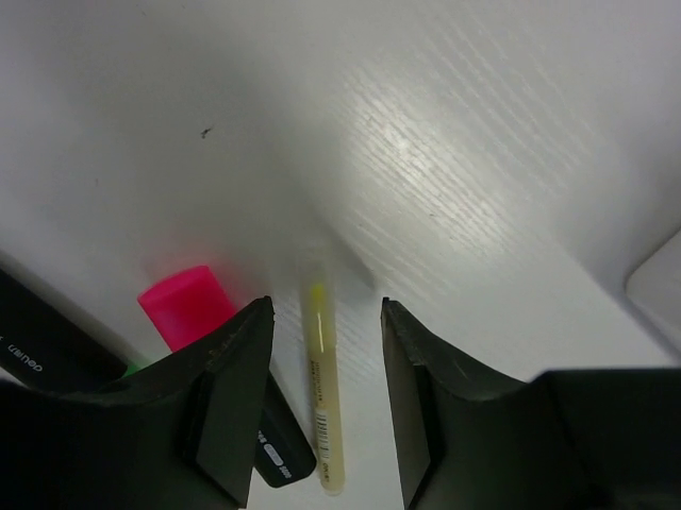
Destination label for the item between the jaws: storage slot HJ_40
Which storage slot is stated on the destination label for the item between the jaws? HJ_40
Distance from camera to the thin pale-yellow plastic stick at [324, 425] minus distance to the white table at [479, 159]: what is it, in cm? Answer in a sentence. The front-to-back separation from the white table at [479, 159] back to the thin pale-yellow plastic stick at [324, 425] is 3.0 cm.
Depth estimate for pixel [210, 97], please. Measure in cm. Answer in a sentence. The distance between the lens and pixel [210, 97] is 12.6 cm.
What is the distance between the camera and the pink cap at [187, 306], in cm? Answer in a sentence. The range from the camera to the pink cap at [187, 306] is 13.5 cm.
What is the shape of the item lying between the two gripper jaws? Long, thin and straight
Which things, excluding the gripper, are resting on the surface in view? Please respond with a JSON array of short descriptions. ["pale-yellow translucent item", "pink and black item", "black item with a green part", "white item at the right edge"]
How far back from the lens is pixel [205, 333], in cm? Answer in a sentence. The photo places pixel [205, 333] at a depth of 13.9 cm.
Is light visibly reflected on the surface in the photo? Yes, a bright reflection is visible on the surface.
